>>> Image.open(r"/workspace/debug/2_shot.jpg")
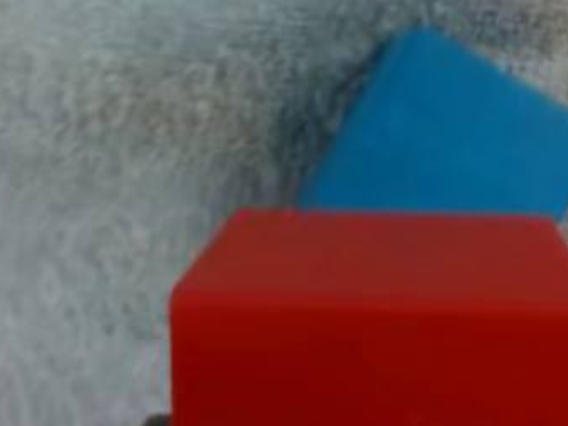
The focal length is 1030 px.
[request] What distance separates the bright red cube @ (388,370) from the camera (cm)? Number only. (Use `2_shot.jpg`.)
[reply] 8.8
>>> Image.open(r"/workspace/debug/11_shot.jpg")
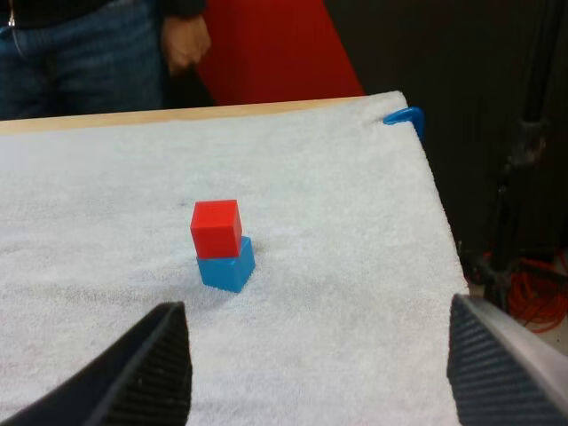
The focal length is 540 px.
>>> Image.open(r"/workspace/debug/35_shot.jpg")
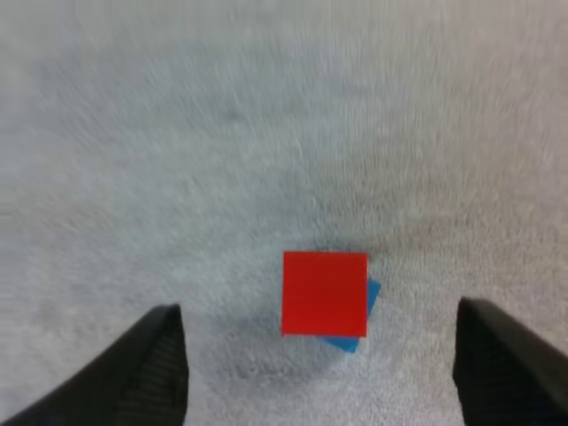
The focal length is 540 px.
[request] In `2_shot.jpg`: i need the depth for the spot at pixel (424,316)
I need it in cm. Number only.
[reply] 8.8
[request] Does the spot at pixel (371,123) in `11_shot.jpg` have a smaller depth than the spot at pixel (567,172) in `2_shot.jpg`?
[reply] no
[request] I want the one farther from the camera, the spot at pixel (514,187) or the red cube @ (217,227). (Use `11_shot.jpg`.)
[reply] spot at pixel (514,187)
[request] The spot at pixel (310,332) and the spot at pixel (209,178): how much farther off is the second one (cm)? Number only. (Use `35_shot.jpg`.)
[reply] 8.6
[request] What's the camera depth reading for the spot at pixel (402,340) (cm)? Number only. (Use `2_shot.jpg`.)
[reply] 8.8
